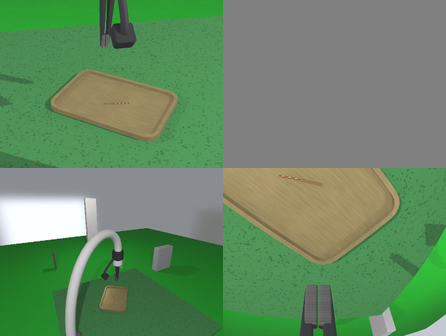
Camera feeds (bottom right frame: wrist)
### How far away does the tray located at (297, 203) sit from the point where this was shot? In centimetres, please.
17.8 cm

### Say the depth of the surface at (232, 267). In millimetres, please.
247 mm

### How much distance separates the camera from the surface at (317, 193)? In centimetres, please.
17.3 cm

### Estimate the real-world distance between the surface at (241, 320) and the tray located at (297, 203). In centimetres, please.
269.4 cm

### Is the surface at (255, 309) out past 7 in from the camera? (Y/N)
Y

